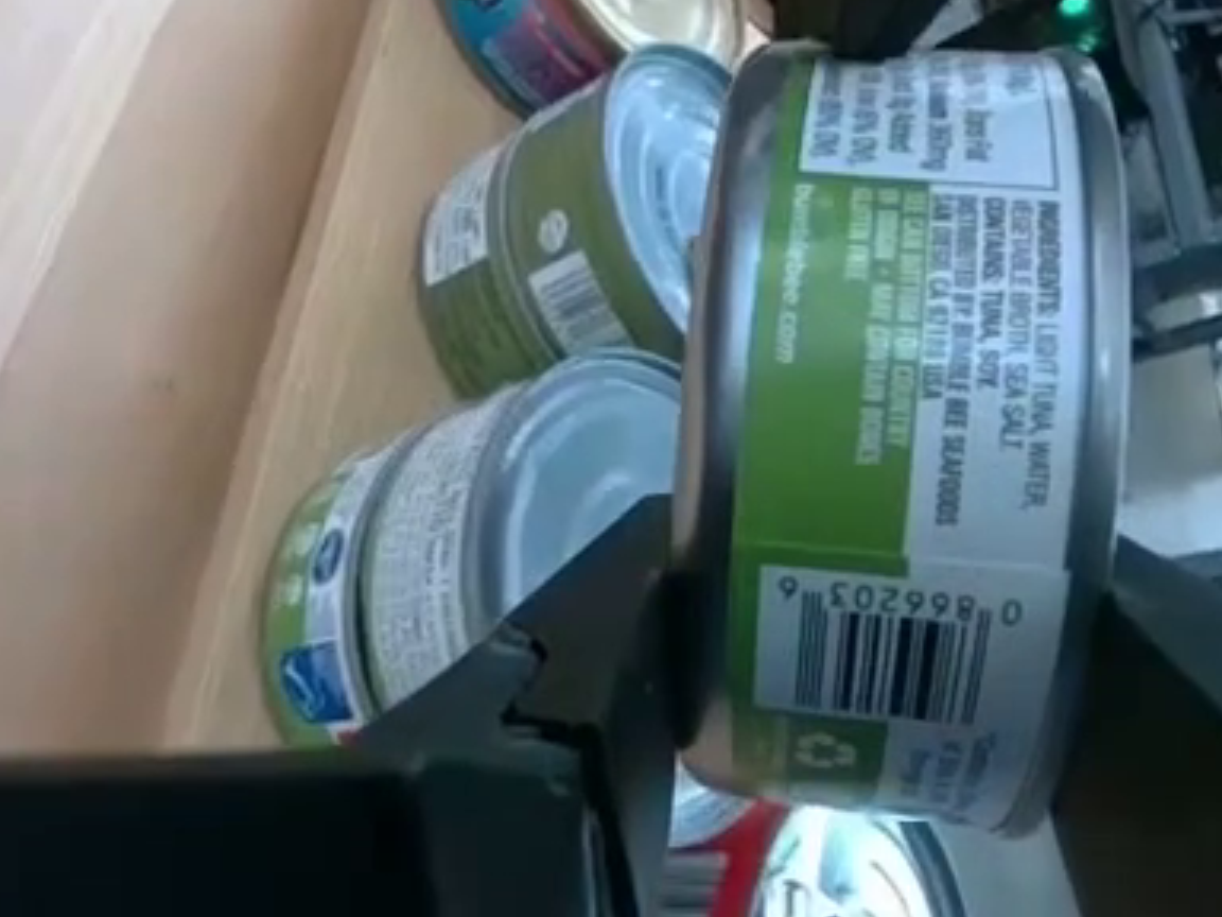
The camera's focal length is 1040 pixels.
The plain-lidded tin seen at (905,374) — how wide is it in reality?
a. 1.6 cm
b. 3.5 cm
b.
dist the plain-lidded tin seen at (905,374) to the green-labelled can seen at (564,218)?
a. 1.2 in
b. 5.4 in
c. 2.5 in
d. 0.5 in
b.
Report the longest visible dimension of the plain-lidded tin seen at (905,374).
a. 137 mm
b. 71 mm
b.
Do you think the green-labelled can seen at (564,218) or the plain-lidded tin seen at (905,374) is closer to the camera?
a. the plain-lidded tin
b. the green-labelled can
a.
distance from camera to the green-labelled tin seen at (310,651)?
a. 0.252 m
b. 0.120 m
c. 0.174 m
c.
